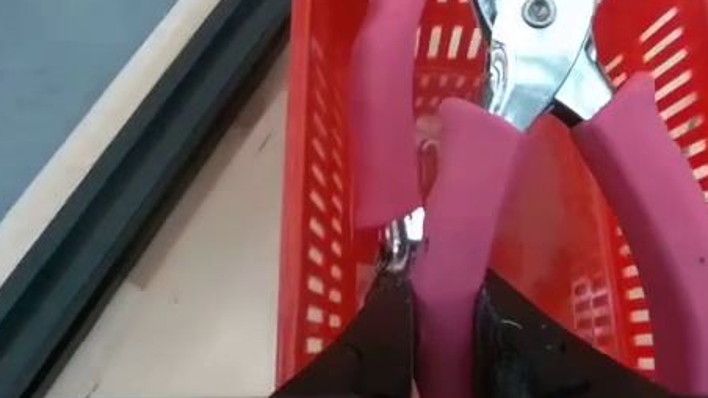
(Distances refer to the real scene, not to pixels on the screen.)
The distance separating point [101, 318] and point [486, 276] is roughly 121 mm.
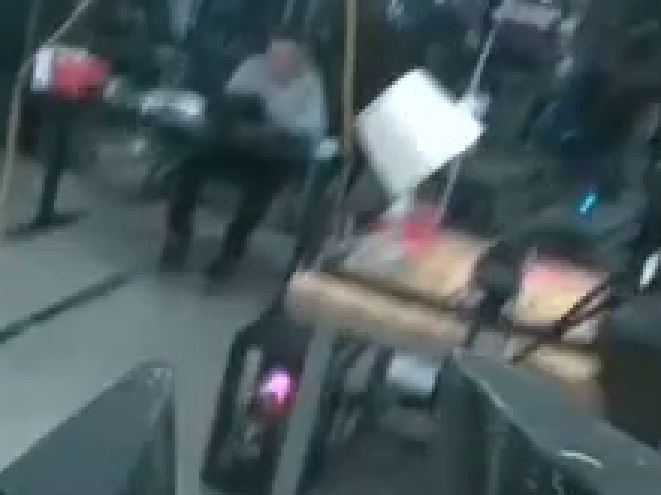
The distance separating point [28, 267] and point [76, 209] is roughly 942 mm.
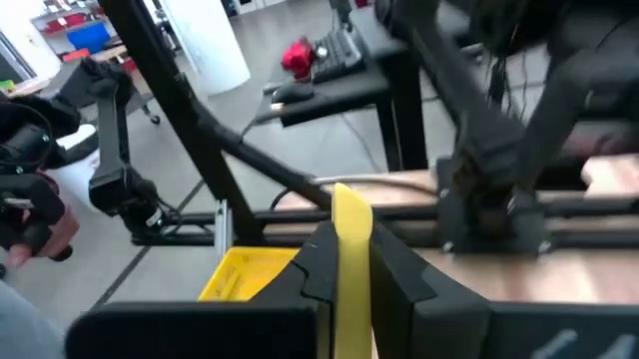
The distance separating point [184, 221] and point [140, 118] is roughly 4498 mm.
